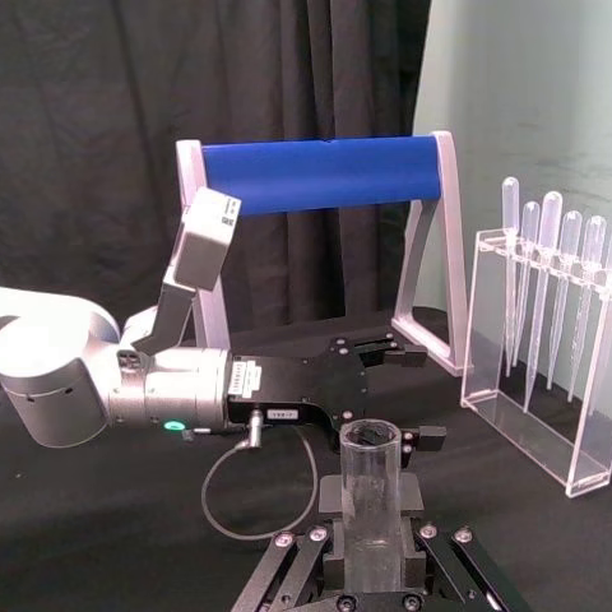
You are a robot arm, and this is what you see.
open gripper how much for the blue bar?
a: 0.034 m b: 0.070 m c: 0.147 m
b
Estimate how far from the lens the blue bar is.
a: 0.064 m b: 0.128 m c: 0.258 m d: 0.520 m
d
